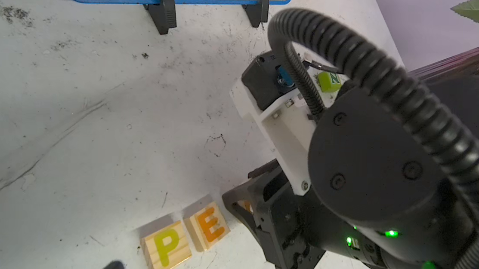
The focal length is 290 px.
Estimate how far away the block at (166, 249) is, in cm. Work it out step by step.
Actual size ≈ 2.9 cm
Opposite edges: (157, 231), (175, 266)
Apparent size = √((175 - 157)² + (266 - 231)²) = 39 px
Distance = focal length × actual size / apparent size = 290 × 2.9 / 39 = 21.6 cm
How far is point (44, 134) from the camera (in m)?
0.216
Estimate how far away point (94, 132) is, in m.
0.237
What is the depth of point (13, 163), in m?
0.199
